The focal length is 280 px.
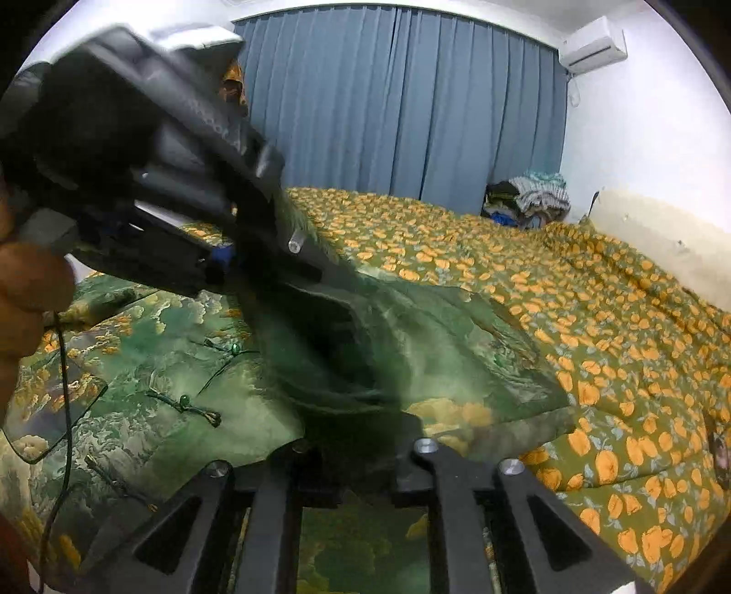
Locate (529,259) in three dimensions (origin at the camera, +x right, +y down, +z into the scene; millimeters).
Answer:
(653, -217, 923)

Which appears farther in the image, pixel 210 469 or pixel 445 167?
pixel 445 167

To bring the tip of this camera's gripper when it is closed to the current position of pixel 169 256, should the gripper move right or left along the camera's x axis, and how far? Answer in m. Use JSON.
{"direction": "left", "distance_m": 0.098}

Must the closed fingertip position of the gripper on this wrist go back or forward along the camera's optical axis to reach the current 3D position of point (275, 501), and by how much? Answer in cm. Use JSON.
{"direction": "back", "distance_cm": 7.2}

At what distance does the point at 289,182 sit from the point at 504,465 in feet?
8.446

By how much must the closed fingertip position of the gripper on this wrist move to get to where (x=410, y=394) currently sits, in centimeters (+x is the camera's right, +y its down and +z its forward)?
(2.8, 0.8, 2.5)

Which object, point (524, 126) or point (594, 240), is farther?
point (524, 126)

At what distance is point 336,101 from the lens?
180.5cm

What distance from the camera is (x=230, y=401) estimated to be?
0.210m

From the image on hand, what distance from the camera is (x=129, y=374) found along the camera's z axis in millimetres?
208

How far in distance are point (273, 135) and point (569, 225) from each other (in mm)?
2307

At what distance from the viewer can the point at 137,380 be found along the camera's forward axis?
204 mm

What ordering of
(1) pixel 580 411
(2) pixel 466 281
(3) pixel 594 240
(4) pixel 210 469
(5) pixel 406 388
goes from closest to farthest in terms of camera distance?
(4) pixel 210 469, (5) pixel 406 388, (1) pixel 580 411, (2) pixel 466 281, (3) pixel 594 240

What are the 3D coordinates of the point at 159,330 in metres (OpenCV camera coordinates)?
(-0.247, 0.017, 0.286)

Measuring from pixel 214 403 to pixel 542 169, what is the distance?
2.784 m

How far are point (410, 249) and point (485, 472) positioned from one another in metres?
0.734

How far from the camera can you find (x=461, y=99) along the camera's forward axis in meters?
1.641

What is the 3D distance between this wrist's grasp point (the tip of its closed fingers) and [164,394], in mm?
188

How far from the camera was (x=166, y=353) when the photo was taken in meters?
0.250

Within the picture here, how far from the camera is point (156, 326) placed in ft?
0.960

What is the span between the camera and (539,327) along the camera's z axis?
470 mm

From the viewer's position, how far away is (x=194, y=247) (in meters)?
0.124

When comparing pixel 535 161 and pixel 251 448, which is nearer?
pixel 251 448

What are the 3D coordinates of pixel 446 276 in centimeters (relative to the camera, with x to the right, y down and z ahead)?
(20.2, -9.2, 63.0)

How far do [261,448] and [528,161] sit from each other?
2719mm

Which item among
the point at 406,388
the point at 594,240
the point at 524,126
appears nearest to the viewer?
the point at 406,388

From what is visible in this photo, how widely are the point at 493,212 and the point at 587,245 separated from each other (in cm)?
122.0
